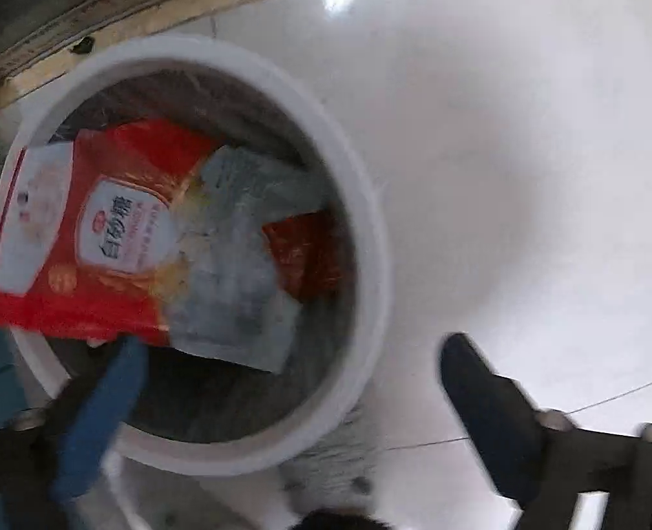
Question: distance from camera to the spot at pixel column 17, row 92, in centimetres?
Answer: 41

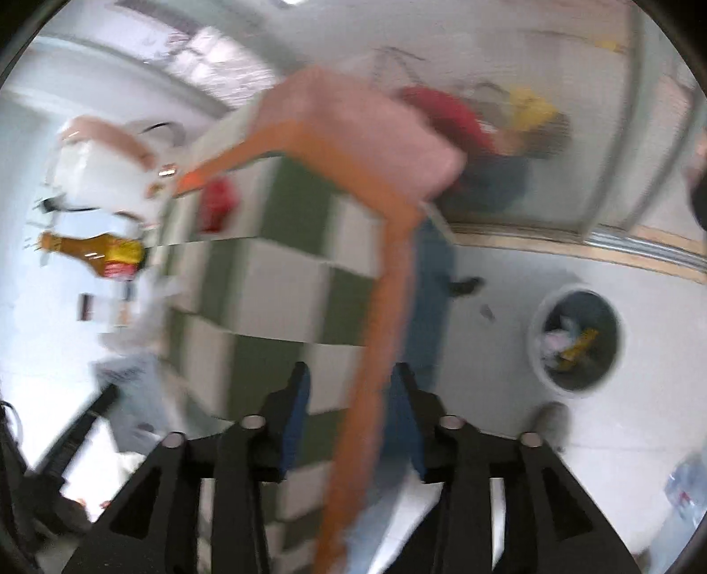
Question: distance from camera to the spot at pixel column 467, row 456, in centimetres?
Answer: 6

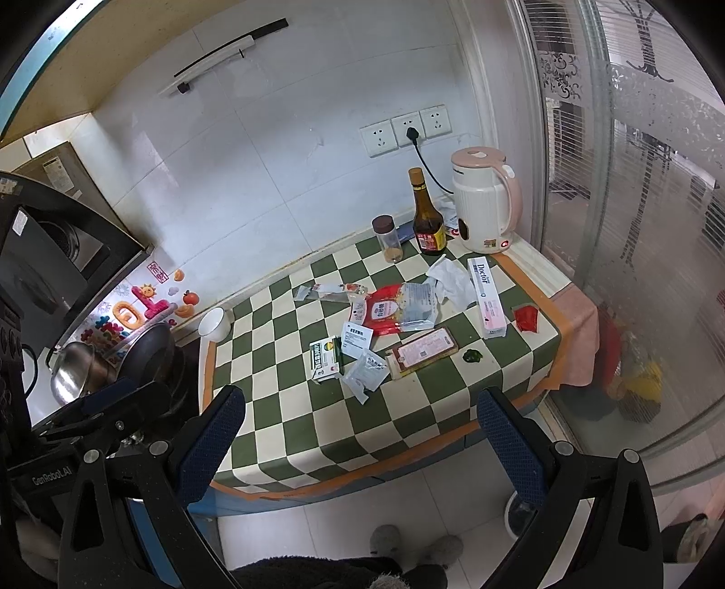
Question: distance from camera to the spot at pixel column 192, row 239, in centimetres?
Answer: 67

